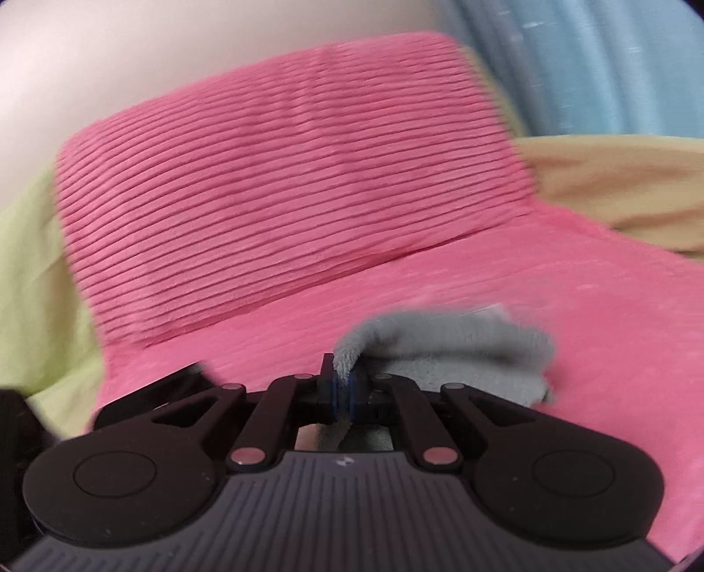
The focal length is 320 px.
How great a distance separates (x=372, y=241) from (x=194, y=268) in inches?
12.06

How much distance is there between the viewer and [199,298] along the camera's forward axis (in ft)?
1.709

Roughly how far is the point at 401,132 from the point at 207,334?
0.494 metres

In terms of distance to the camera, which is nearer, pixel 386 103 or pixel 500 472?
pixel 500 472

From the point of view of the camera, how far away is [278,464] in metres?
0.055

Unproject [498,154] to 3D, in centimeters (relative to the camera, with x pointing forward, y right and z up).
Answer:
(59.4, 31.0, 26.0)

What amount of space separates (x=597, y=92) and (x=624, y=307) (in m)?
0.580

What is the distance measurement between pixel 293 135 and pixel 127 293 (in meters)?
0.413

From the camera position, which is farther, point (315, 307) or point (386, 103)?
point (386, 103)

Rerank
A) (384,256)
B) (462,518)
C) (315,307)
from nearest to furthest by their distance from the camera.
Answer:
(462,518)
(315,307)
(384,256)

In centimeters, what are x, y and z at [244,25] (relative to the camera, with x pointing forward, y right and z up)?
(66.8, -28.5, 70.0)

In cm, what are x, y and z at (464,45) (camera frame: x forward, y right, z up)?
(62.2, 28.7, 57.9)

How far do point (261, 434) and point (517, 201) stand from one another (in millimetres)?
662

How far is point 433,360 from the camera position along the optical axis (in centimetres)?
12.6

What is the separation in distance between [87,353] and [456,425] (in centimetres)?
77.2

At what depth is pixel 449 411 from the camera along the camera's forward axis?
0.253 feet

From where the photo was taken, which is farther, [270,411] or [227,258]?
[227,258]

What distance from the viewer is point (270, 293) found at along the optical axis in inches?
21.19

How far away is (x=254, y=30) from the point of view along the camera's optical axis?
67.9 centimetres

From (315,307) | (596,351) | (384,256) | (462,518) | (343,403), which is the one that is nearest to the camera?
(462,518)

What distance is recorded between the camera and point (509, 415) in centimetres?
6.6

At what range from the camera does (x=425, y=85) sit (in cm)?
57.6

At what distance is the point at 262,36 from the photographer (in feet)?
2.259
